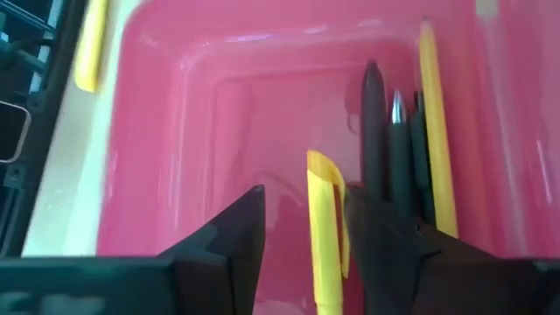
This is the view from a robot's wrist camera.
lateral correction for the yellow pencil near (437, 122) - Right
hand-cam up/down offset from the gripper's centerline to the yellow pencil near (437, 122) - Up 2.9 cm
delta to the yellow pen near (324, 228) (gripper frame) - Right 0.7 cm, down 1.1 cm and forward 0.1 cm
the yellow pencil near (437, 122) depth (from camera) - 11.2 cm
